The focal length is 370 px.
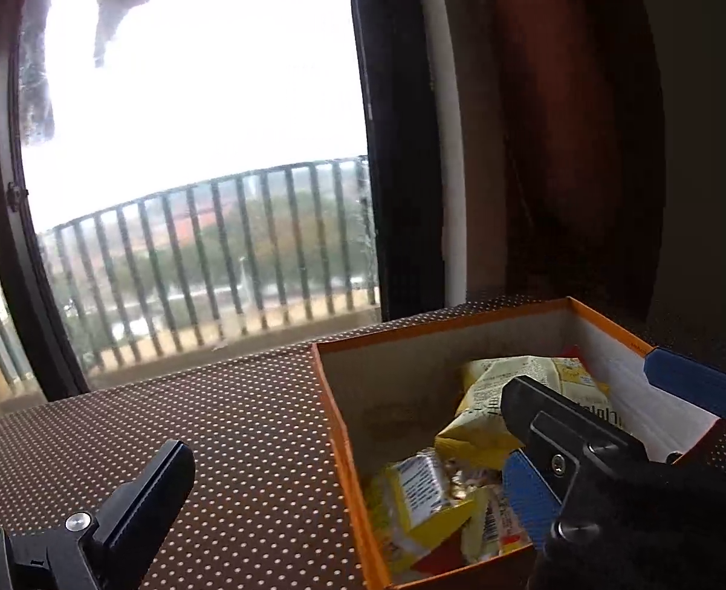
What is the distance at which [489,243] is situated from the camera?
27.65 inches

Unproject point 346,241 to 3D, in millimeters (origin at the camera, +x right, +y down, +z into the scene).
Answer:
(-34, -113, 782)

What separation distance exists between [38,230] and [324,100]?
62.9 centimetres

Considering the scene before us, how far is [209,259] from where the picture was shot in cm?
69.3

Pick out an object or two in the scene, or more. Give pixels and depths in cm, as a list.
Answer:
- dotted tablecloth (223, 430): 39.1 cm
- balcony railing (223, 255): 70.1 cm

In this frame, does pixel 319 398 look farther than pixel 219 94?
No

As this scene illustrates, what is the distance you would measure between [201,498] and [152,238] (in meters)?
0.526

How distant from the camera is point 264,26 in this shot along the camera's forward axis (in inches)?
22.40

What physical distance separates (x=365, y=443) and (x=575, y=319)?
264 mm

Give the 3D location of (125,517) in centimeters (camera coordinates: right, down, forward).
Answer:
(-5.6, 5.0, 6.3)

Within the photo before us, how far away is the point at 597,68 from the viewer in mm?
413

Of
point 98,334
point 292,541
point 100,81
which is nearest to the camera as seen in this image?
point 292,541

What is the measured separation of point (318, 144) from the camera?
2.274 ft

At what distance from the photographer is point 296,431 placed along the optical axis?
38.5cm

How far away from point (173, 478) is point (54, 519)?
366 mm

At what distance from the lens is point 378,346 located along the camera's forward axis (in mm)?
334

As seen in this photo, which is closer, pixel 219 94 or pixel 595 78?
pixel 595 78

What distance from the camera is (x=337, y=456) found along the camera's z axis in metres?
0.330
